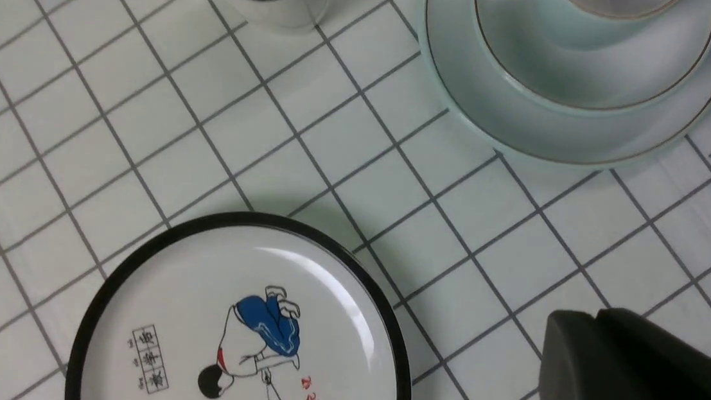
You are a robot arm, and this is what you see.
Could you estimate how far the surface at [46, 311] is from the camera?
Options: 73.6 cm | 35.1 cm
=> 35.1 cm
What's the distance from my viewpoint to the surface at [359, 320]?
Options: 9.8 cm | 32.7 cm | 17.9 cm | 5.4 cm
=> 32.7 cm
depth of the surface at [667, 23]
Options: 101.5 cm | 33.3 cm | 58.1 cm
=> 33.3 cm
